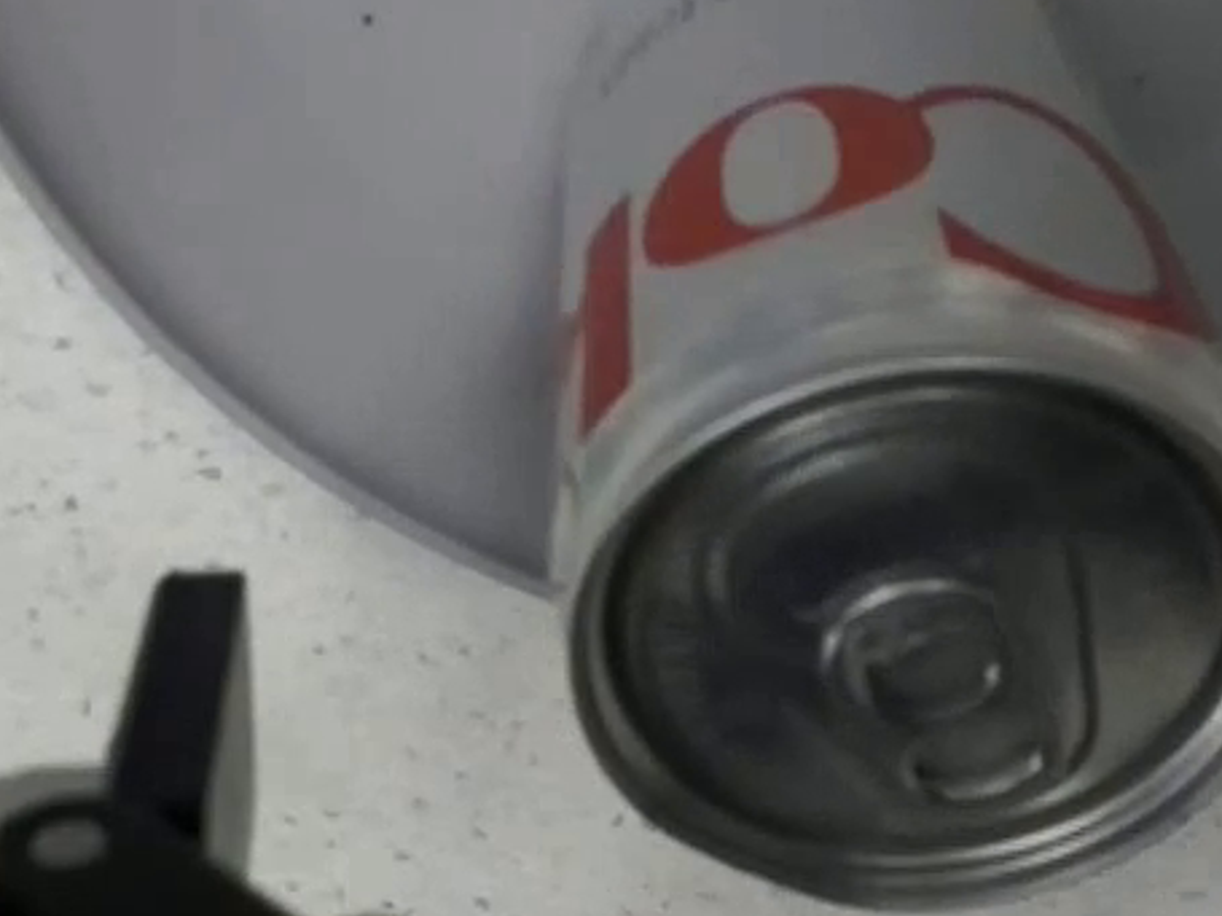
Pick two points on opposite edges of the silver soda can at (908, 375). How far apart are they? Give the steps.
True span ≈ 5.0 cm
Opposite edges: (562, 462), (1200, 302)
Apparent span = √((1200 - 562)² + (462 - 302)²) = 658 px
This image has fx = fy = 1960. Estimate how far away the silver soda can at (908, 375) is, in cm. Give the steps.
Distance from the camera = focal length · true span / apparent span = 1960 · 5.0 / 658 = 14.9 cm
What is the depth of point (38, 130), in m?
0.234
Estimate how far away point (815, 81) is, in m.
0.169
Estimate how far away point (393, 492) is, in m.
0.258
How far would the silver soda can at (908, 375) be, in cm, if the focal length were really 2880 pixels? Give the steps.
Distance from the camera = focal length · true span / apparent span = 2880 · 5.0 / 658 = 21.9 cm
